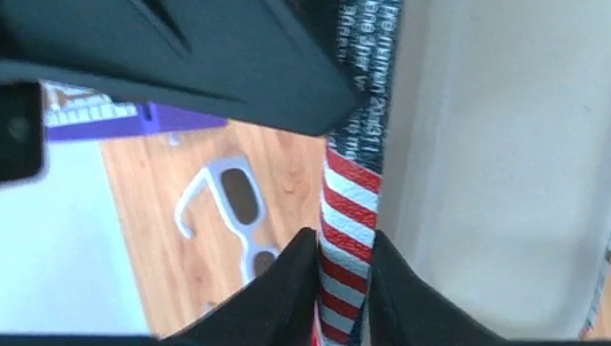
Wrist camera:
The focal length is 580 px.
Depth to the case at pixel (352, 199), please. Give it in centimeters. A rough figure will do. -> 12 cm
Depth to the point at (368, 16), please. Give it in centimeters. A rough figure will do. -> 11 cm
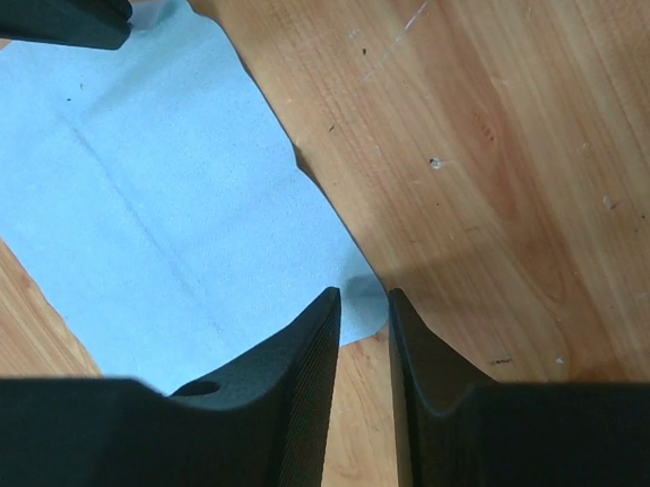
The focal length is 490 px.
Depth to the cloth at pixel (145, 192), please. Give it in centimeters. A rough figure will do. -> 17 cm
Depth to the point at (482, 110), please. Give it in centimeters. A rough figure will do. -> 12 cm
